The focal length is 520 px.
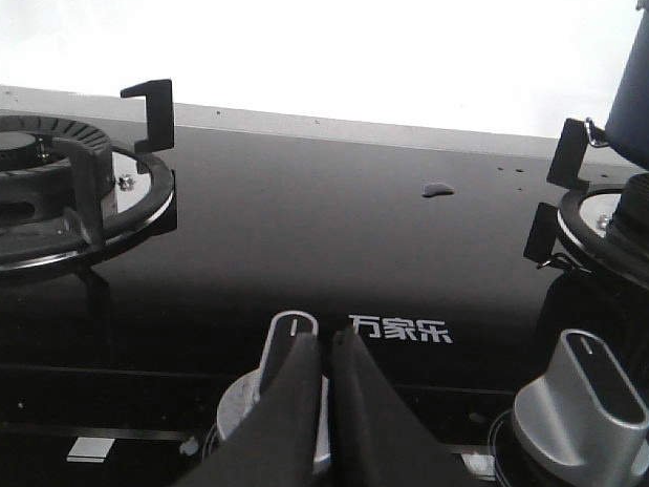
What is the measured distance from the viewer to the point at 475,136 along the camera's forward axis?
1.774 ft

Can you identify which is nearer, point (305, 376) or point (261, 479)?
point (261, 479)

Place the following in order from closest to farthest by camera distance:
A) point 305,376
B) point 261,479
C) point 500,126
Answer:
1. point 261,479
2. point 305,376
3. point 500,126

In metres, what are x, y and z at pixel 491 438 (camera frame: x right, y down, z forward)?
(0.059, 0.068, 0.186)

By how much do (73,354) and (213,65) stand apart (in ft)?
1.27

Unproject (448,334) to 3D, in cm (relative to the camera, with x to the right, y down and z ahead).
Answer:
(5.6, 4.1, 23.4)

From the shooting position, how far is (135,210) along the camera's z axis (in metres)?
0.29

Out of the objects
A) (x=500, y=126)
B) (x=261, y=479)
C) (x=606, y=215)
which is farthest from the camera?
(x=500, y=126)

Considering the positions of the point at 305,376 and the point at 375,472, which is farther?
the point at 305,376

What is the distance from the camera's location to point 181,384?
0.19 metres

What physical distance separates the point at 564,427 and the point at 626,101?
216 millimetres

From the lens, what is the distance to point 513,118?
559 millimetres

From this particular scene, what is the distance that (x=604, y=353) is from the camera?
17.2cm

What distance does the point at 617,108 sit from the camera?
31.0 cm

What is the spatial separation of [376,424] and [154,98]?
318 millimetres

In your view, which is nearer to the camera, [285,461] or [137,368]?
[285,461]

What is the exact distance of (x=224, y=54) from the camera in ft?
1.69

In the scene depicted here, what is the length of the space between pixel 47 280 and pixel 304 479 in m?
0.22

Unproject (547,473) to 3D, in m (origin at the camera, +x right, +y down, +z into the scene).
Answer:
(0.072, 0.074, 0.171)

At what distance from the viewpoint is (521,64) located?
1.747ft

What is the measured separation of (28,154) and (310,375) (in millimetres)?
264

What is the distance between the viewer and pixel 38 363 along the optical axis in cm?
19.7

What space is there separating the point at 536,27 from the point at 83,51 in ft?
1.48
